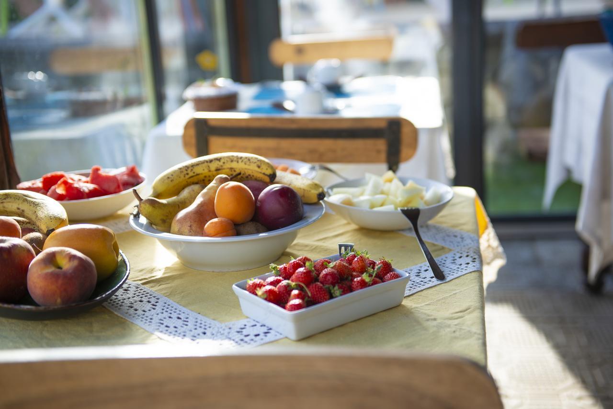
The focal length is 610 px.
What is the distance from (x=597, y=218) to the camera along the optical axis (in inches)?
83.6

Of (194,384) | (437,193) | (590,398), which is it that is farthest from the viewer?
(590,398)

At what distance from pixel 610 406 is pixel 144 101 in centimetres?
191

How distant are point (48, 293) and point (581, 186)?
3096 millimetres

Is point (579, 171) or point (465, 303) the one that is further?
point (579, 171)

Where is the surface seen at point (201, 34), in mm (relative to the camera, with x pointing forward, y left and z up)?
(3061, 524, 851)

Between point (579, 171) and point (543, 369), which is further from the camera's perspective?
point (579, 171)

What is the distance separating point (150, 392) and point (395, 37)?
9.42 ft

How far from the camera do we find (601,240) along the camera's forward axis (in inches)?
85.9

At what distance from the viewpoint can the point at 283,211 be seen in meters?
0.84

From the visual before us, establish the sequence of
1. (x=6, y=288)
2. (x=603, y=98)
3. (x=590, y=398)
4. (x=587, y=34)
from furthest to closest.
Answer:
(x=587, y=34)
(x=603, y=98)
(x=590, y=398)
(x=6, y=288)

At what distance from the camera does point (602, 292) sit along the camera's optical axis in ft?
7.77

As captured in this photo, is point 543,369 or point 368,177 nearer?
point 368,177

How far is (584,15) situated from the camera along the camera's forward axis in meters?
2.92

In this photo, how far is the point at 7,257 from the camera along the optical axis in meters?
0.69

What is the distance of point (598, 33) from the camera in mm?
2920

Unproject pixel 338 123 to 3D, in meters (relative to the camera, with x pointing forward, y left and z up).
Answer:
(1.40, -0.07, 0.19)

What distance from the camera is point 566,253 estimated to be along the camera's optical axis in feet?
9.28

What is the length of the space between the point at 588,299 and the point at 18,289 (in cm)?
217

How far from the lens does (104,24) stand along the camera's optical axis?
2.11 meters

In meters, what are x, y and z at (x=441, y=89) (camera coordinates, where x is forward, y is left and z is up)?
(3.08, -0.68, 0.58)

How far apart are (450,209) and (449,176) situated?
0.92 m

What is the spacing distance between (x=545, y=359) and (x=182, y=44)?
78.8 inches
